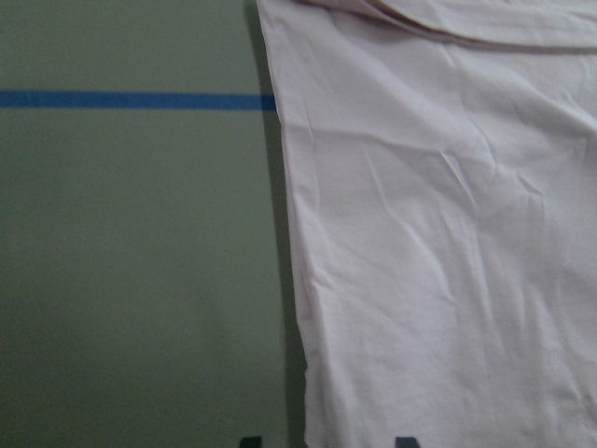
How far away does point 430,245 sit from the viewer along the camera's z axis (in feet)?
0.72

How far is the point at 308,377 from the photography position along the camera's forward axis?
190 mm

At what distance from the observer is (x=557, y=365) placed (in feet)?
0.69

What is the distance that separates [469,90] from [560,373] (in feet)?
0.53

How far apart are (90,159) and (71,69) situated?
0.167 feet

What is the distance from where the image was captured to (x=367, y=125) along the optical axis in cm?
23.3

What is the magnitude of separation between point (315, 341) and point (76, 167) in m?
0.14

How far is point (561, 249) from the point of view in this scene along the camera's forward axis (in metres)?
0.23

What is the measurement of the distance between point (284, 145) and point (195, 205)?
0.06m

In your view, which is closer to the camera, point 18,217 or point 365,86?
point 18,217

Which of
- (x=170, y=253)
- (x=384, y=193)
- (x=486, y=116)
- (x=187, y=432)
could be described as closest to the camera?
(x=187, y=432)

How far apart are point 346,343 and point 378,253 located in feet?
0.15

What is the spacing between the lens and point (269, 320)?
19.5cm

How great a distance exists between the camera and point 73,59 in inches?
8.60

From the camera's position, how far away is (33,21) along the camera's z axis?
0.22 meters

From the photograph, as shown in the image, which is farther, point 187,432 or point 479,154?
point 479,154

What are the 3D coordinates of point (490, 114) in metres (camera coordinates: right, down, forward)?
(0.112, -0.066, 0.253)

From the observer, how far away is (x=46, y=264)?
0.613 feet

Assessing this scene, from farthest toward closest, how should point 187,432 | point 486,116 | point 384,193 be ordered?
1. point 486,116
2. point 384,193
3. point 187,432

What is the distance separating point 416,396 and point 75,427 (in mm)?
144

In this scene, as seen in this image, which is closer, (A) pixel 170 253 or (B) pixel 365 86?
(A) pixel 170 253

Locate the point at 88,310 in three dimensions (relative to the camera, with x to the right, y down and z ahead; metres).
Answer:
(-0.090, 0.036, 0.184)

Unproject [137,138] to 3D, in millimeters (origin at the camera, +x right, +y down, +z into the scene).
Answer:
(-79, -43, 212)
